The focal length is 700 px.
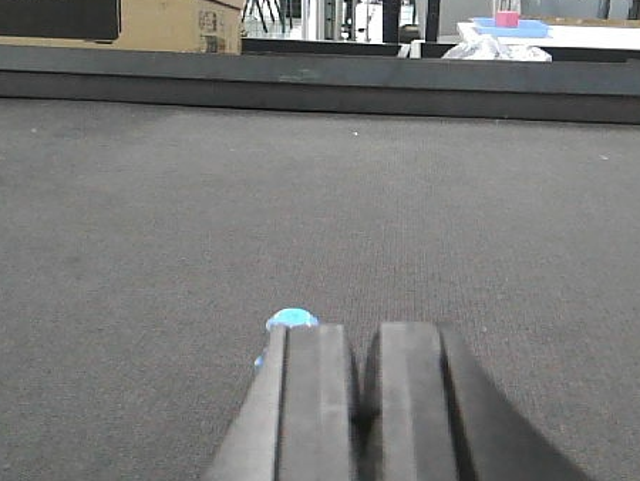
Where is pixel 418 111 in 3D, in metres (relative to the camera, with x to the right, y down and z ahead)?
(0.144, -0.188, 1.010)

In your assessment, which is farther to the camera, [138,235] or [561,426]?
[138,235]

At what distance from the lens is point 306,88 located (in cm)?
103.6

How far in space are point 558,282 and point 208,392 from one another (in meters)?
0.26

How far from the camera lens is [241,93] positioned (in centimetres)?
105.2

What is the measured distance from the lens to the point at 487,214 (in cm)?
63.3

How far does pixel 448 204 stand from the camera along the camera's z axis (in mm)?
656

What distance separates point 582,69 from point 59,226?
2.356 feet

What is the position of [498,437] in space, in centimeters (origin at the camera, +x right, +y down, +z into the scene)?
(2.1, 2.3, 8.4)

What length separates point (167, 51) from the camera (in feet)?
3.40

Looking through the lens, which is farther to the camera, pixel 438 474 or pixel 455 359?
pixel 455 359

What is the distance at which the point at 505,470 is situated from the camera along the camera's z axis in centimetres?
7.8

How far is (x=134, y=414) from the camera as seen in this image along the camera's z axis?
0.38m

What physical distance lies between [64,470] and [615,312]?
0.34 metres

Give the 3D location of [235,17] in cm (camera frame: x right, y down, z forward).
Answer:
(-14.1, -37.1, 115.8)

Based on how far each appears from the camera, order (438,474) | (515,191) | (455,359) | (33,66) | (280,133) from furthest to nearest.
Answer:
1. (33,66)
2. (280,133)
3. (515,191)
4. (455,359)
5. (438,474)

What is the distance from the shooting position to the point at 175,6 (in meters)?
0.99

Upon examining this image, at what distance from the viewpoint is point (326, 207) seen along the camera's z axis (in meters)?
0.65

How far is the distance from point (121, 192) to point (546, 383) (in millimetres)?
449

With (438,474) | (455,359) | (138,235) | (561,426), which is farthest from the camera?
(138,235)

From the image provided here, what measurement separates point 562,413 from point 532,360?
49 mm

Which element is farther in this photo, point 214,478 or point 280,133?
point 280,133

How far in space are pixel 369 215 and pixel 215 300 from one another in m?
0.19
